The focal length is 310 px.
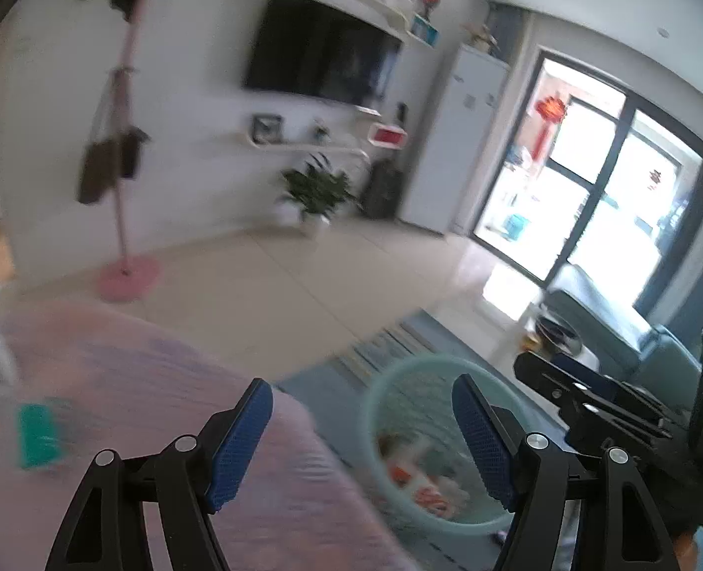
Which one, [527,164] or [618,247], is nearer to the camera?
[618,247]

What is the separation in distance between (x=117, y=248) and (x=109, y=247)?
53mm

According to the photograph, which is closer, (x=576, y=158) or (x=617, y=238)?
(x=617, y=238)

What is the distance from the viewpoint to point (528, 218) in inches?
129.94

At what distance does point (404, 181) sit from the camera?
252.4cm

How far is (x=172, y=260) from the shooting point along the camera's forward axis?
1.439 meters

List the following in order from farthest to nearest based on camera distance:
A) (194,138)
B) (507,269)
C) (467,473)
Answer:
(507,269), (194,138), (467,473)

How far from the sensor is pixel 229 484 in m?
0.066

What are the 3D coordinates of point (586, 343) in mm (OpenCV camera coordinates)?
(1339, 308, 1339)

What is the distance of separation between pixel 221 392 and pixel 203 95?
1.554m

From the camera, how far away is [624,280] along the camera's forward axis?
2280 millimetres

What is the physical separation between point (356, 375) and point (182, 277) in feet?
3.697

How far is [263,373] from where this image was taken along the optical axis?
1.064 meters

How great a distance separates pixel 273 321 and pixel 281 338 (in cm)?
10.0

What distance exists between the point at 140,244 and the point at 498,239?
3301 millimetres

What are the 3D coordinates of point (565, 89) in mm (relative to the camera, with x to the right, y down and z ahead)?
(2635, -2547, 2536)

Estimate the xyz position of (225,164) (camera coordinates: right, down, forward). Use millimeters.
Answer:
(-700, -677, 1500)

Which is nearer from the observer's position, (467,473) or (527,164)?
(467,473)

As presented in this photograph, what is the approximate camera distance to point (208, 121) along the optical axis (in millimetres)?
1283

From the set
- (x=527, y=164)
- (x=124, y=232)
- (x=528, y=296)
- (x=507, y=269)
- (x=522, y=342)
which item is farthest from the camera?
(x=527, y=164)

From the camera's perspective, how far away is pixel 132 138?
0.887 meters

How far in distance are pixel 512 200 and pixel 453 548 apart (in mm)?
3763

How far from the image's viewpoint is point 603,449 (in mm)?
78
